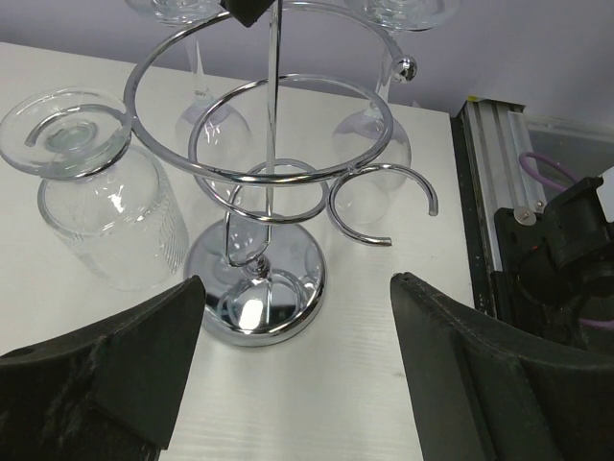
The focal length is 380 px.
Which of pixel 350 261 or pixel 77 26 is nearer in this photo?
pixel 350 261

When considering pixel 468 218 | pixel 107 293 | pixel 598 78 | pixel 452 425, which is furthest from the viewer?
pixel 598 78

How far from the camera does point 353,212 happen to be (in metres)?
0.447

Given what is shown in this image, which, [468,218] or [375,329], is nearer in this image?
[375,329]

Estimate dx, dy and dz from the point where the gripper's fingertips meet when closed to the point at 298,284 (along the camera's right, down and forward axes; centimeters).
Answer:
(-0.4, 3.1, 22.9)

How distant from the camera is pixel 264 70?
0.561 metres

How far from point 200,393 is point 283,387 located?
0.247 ft

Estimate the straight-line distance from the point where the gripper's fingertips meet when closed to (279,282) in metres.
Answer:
0.231

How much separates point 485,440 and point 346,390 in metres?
0.299

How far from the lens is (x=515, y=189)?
0.498m

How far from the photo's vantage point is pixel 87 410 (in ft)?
0.234

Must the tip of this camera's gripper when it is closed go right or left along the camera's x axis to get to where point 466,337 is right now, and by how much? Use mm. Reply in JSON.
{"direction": "right", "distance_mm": 41}

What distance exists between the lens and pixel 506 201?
0.487 metres

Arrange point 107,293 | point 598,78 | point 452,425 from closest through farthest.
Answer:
1. point 452,425
2. point 107,293
3. point 598,78

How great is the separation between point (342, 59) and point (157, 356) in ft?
1.748

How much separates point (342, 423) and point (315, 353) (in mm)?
65

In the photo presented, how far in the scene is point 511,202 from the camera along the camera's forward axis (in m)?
0.487

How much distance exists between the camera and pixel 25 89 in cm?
49.2

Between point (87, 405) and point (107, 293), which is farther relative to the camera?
point (107, 293)

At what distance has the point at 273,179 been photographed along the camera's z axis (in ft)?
0.557

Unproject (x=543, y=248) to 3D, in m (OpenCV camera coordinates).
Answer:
(0.240, 0.013, 0.382)

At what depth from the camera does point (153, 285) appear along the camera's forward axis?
364 millimetres

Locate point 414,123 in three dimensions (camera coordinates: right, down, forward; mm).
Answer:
(153, -162, 544)

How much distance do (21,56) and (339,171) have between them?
583 mm

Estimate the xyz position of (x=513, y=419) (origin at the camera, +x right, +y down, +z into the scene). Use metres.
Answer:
(0.034, 0.030, 0.061)

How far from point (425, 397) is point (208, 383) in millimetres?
281

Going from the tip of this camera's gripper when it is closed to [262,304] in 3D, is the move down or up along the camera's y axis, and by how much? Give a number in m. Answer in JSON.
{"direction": "down", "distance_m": 0.049}
